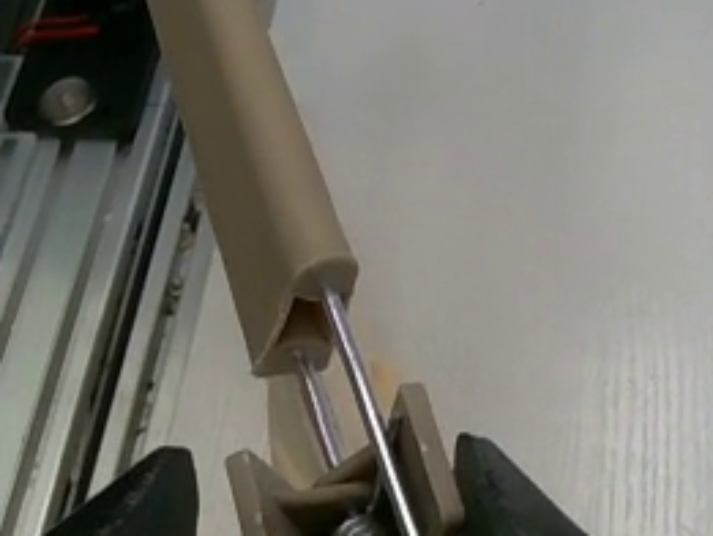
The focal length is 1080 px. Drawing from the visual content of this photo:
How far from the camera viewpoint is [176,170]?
0.538 meters

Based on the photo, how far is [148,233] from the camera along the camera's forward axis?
51.7 centimetres

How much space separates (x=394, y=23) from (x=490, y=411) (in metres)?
0.221

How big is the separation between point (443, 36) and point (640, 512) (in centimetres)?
26.0

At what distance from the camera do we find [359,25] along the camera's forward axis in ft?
1.834

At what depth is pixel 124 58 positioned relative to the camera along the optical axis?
552mm

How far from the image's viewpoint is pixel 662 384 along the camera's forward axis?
1.408 ft

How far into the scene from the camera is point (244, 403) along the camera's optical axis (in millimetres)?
451

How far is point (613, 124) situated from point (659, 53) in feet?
0.158

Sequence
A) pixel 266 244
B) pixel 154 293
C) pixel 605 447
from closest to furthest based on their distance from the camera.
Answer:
1. pixel 266 244
2. pixel 605 447
3. pixel 154 293

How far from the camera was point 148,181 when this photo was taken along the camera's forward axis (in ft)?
1.732

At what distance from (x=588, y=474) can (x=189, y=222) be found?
0.739ft

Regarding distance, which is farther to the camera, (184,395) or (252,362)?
(184,395)

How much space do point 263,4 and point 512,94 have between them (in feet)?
0.491

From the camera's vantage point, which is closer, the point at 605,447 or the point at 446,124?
the point at 605,447

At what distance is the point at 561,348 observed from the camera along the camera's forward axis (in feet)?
1.456

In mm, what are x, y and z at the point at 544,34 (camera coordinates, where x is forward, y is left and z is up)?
(537, -93, 114)

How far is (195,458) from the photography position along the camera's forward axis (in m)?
0.441

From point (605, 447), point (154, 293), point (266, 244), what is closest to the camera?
point (266, 244)

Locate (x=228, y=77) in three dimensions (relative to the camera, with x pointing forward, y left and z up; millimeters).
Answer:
(171, 20, 29)

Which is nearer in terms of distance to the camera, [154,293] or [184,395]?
[184,395]

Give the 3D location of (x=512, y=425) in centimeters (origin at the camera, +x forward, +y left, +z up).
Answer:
(42.9, -6.2, -6.3)

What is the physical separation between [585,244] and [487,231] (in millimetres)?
43
